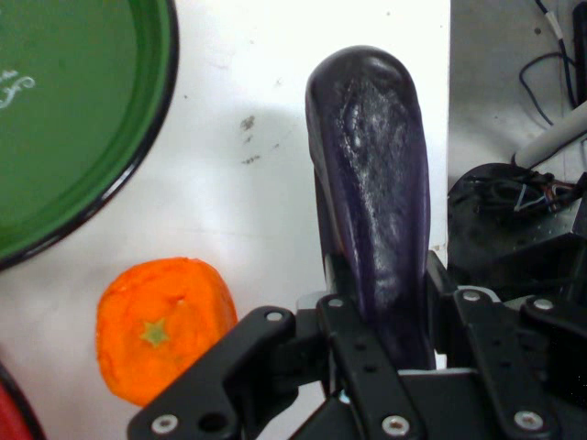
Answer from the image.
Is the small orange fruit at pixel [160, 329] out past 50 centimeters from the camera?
No
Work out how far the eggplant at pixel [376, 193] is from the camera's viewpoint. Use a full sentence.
Relative to the camera, the eggplant at pixel [376, 193] sits at a depth of 17.1 centimeters.
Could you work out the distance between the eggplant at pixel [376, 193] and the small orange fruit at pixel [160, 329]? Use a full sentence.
The segment joining the eggplant at pixel [376, 193] and the small orange fruit at pixel [160, 329] has a length of 8.9 centimeters.
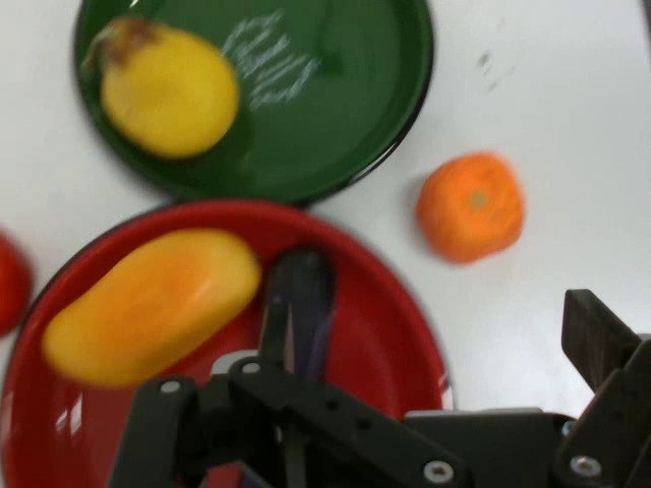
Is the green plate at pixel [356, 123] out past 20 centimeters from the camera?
Yes
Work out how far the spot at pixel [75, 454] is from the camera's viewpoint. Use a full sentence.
Relative to the camera, the spot at pixel [75, 454] sits at a depth of 33.6 centimeters.
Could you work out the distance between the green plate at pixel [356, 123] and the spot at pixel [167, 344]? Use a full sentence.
The segment joining the green plate at pixel [356, 123] and the spot at pixel [167, 344] has a length of 16.9 centimeters.
